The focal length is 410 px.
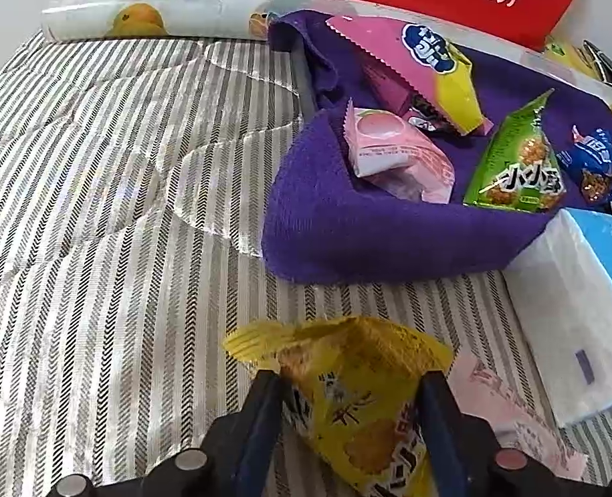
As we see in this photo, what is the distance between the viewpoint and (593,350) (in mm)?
132

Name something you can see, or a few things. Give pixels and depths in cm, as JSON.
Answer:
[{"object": "purple towel", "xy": [356, 241], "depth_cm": 16.1}, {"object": "yellow snack packet", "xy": [356, 407], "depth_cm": 11.2}]

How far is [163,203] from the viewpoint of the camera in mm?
188

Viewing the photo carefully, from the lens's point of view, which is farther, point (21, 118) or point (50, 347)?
point (21, 118)

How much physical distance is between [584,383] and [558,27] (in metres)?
0.54

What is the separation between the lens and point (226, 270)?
169 millimetres

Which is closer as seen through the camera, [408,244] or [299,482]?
[299,482]

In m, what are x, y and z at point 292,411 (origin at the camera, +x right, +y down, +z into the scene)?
(-0.005, 0.051, 0.123)

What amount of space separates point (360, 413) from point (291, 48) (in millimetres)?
272

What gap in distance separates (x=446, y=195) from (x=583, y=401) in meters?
0.12

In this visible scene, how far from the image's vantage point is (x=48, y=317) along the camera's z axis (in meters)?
0.14

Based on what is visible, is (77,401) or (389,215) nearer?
(77,401)

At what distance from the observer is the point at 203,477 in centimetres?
7.0

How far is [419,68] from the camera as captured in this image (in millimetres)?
211

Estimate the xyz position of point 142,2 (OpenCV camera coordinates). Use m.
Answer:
(-0.127, -0.186, 0.253)

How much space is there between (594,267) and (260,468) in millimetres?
144

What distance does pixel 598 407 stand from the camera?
125mm

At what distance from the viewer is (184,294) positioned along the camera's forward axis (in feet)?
0.52
